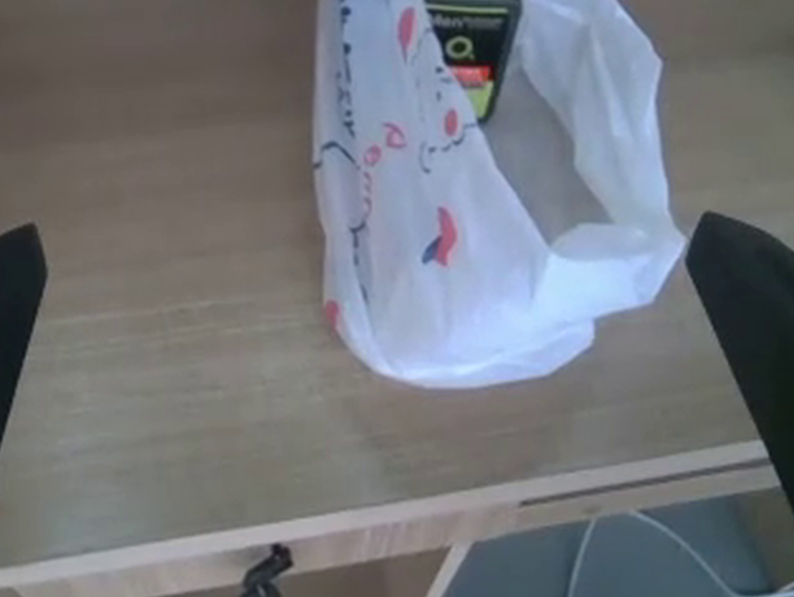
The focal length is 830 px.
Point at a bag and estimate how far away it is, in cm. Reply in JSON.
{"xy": [501, 233], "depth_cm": 34.4}
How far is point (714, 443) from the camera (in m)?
0.425
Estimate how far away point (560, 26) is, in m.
0.543
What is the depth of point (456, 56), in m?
0.495
